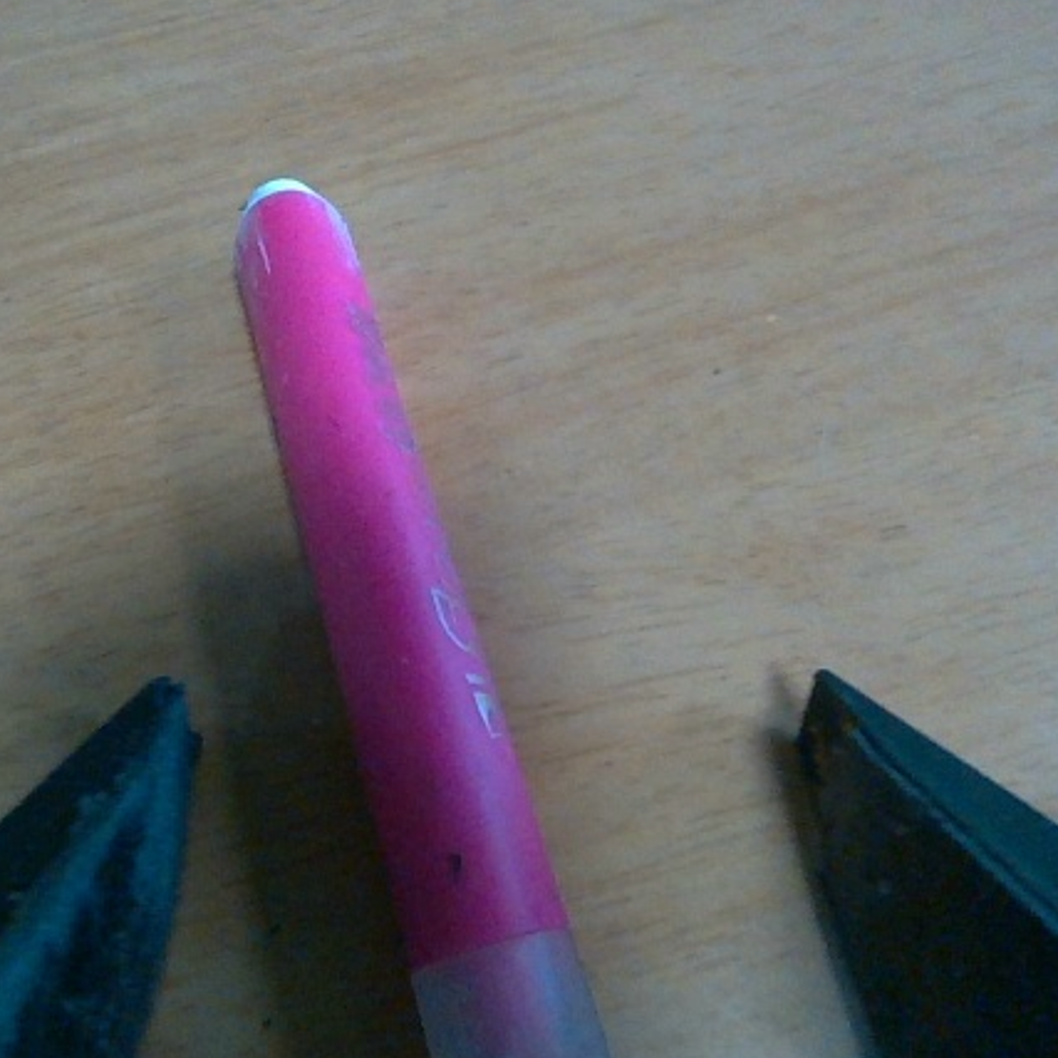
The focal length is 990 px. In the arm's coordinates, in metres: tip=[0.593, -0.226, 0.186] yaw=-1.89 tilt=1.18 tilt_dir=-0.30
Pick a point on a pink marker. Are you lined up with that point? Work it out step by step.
Pink marker: at (516, 1036)
Spot straight below the gripper: (485, 709)
Offset right in the picture ≈ 0.001 m
Offset up in the picture ≈ -0.031 m
Picture right, in the arm's axes = (cos(yaw), sin(yaw)) = (cos(-1.89), sin(-1.89)) = (-0.314, -0.949)
Picture up, in the arm's axes = (-sin(yaw), cos(yaw)) = (0.949, -0.314)
Move = offset right × picture right + offset up × picture up = 0.001 × (-0.314, -0.949) + (-0.031) × (0.949, -0.314) = (-0.030, 0.009) m
Goal = tip + move = (0.593, -0.226) + (-0.030, 0.009) = (0.563, -0.217) m
Distance to move = √((-0.030)² + 0.009²) = 0.031 m
Lined up (within 0.02 m)? 0.031 ≥ 0.02, so no
